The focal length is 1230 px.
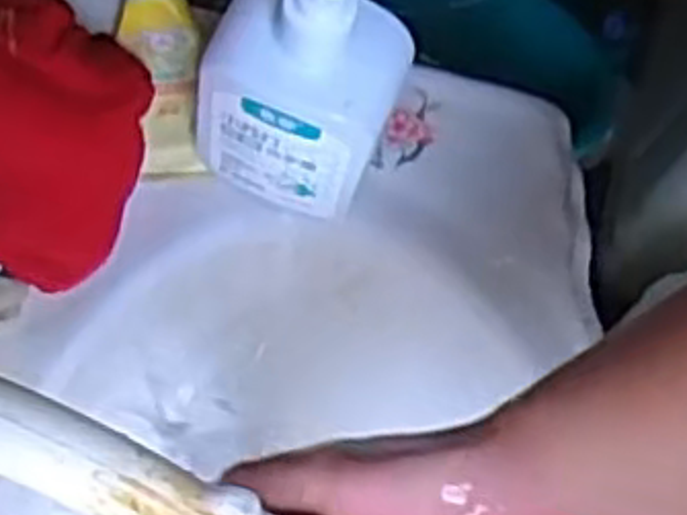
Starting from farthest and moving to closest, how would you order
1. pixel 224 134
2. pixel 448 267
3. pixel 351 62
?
pixel 448 267 → pixel 224 134 → pixel 351 62

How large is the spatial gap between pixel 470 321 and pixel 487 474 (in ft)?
0.723

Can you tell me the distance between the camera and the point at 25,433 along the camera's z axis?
0.987 ft

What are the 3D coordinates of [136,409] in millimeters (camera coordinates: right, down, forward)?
(-108, 79, 637)

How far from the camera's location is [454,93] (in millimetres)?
659

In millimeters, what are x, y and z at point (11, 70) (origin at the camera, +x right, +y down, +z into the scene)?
(-149, -84, 541)

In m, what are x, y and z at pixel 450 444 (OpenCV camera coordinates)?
(0.037, 0.065, 0.434)

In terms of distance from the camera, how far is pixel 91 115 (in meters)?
0.567

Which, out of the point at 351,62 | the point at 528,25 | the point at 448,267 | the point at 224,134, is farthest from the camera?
the point at 528,25

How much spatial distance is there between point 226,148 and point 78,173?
0.071 m

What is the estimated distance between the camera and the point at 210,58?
51.8cm

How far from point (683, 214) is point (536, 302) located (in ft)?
2.059

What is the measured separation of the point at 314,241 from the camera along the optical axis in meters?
0.633

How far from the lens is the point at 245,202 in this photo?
61.8cm

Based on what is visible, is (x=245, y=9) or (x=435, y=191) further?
(x=435, y=191)

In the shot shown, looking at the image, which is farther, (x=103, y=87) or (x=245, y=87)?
(x=103, y=87)

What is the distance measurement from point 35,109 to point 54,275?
8.1 centimetres

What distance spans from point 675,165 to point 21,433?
3.296ft

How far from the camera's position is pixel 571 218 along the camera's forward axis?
0.640 meters

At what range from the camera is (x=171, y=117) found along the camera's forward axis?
0.629 meters

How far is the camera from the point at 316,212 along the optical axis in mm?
611

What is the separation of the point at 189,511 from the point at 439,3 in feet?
3.867

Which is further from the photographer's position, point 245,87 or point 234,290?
point 234,290
